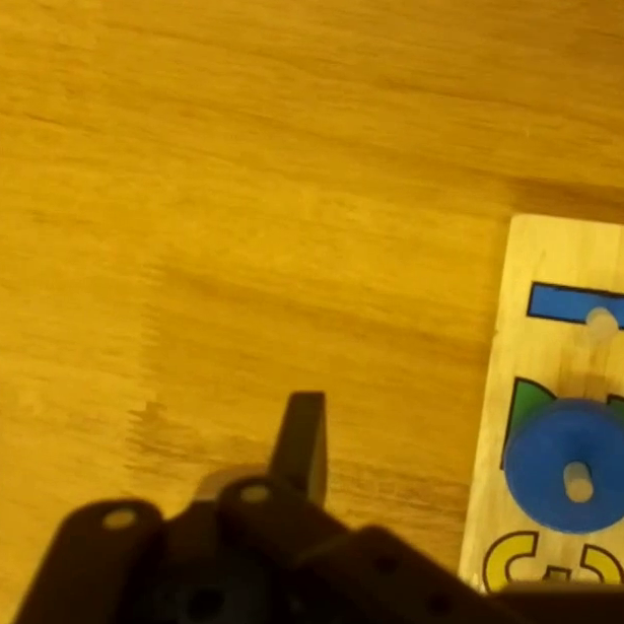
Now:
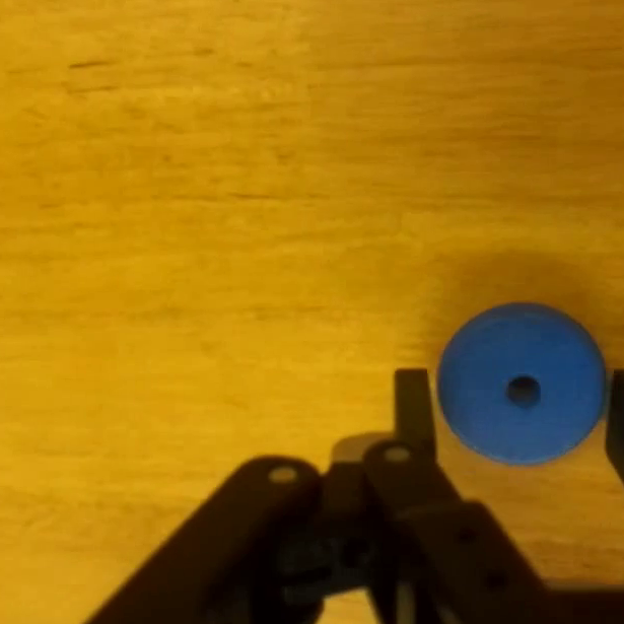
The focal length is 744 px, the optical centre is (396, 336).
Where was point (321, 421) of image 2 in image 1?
[78, 314]
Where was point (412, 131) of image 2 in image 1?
[176, 93]
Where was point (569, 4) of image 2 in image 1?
[307, 19]
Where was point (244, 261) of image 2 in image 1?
[29, 171]
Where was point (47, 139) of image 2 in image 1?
out of view
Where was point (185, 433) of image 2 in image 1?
out of view
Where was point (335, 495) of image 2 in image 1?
on the gripper
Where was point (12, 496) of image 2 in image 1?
out of view
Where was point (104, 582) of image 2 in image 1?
out of view
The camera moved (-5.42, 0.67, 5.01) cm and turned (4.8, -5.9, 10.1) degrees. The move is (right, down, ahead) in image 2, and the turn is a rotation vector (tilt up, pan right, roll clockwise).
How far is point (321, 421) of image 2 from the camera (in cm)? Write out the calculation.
Match in image 1: (78, 314)
Lens distortion: small
Corrected for the turn = (78, 314) rotated by (-4.8, 5.9, -10.1) degrees = (170, 423)
Disparity in x = 170 - 321 = -151 px
Pixels from centre = 170 - 396 = -226 px
Depth = (focal length × move right - pixels from centre × move ahead) / disparity = (744 × (-5.42) - (-226) × 5.01) / (-151) = (-4032.48 - (-1132.26)) / (-151) = -2900.22 / (-151) = 19.2 cm
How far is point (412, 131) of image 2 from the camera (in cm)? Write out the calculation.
Match in image 1: (176, 93)
Lens distortion: small
Corrected for the turn = (176, 93) rotated by (-4.8, 5.9, -10.1) degrees = (229, 199)
Disparity in x = 229 - 412 = -183 px
Pixels from centre = 229 - 396 = -167 px
Depth = (focal length × move right - pixels from centre × move ahead) / disparity = (744 × (-5.42) - (-167) × 5.01) / (-183) = (-4032.48 - (-836.67)) / (-183) = -3195.81 / (-183) = 17.5 cm
